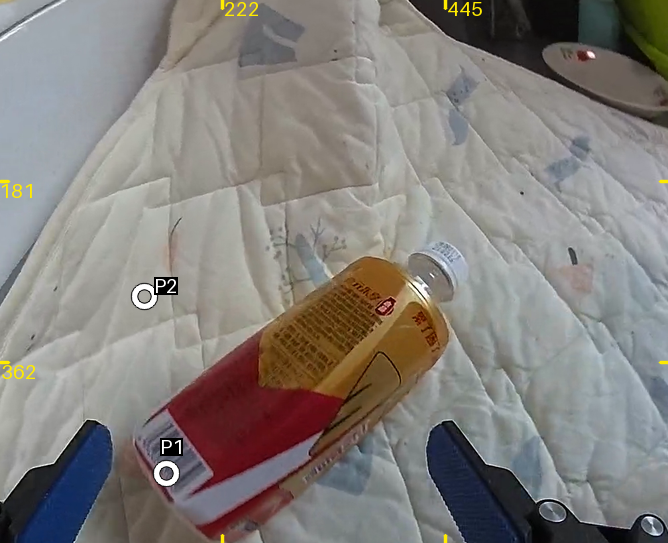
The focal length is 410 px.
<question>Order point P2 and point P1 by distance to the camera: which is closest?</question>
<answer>point P1</answer>
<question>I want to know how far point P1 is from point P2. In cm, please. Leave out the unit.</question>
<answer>10.6</answer>
